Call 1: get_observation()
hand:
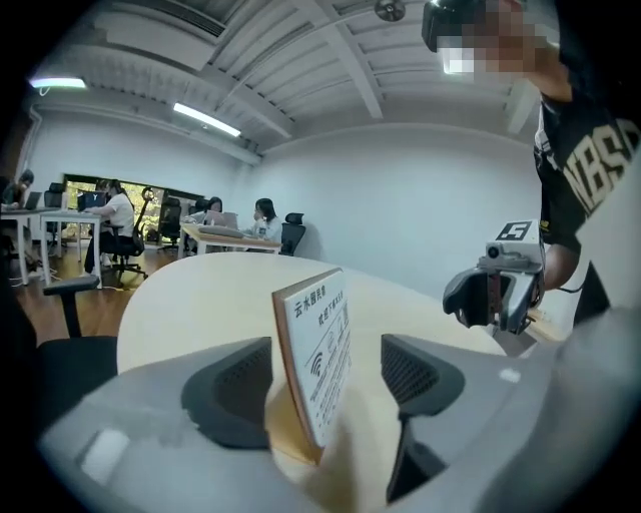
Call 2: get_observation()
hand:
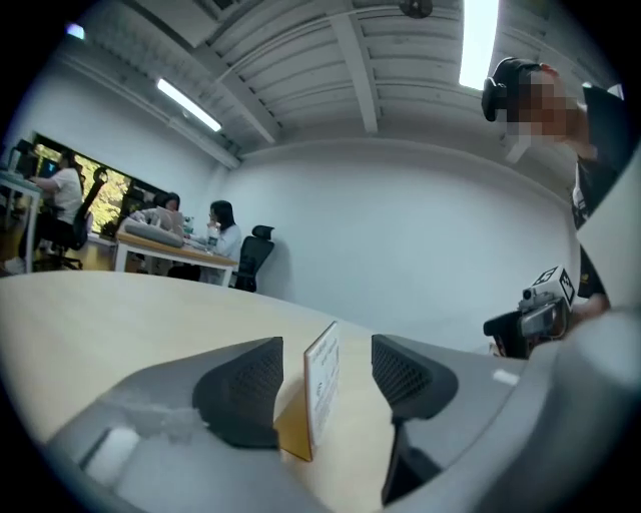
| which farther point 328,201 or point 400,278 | point 328,201 |
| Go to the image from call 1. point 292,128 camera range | 2.18 m |
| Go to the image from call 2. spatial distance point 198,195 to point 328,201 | 3.11 m |
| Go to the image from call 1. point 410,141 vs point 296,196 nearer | point 410,141 |
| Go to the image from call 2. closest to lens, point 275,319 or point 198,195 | point 275,319 |
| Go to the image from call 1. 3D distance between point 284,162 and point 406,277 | 2.74 m |
